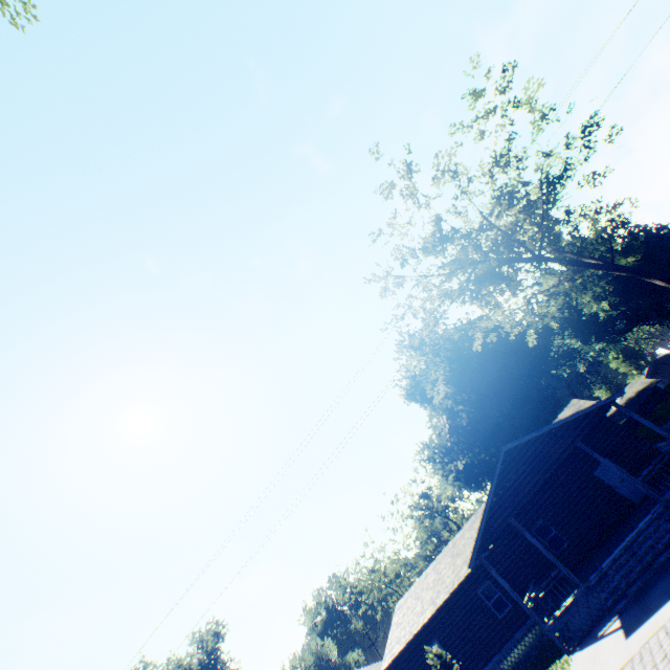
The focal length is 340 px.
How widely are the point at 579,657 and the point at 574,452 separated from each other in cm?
1016

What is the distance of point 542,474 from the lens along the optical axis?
16562 mm

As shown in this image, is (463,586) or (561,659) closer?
(561,659)

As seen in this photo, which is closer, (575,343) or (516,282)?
(516,282)

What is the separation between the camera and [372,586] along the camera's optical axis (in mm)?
66062

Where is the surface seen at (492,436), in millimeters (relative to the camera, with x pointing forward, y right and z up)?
(37156, 17475, -11205)

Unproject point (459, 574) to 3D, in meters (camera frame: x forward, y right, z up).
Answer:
(20.78, 7.70, -14.84)

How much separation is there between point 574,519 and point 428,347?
25062mm

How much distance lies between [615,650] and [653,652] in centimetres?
279

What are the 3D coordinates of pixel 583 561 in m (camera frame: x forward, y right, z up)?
(18.36, 13.63, -12.42)

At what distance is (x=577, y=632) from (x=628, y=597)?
126 inches

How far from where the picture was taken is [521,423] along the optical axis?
1405 inches

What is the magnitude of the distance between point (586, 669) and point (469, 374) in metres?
27.8

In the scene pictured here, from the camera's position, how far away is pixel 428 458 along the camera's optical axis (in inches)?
1517

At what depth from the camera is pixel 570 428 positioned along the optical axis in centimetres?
1656

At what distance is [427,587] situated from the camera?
23.7 meters

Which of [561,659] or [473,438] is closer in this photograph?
[561,659]

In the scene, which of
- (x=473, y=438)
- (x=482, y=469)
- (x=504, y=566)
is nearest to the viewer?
(x=504, y=566)

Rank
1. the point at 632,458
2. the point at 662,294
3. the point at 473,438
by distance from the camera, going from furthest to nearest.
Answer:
the point at 662,294 > the point at 473,438 > the point at 632,458

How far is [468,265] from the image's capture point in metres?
18.6

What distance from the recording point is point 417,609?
74.0 feet

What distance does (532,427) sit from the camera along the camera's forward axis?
1339 inches

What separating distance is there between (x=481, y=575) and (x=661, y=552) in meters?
10.1
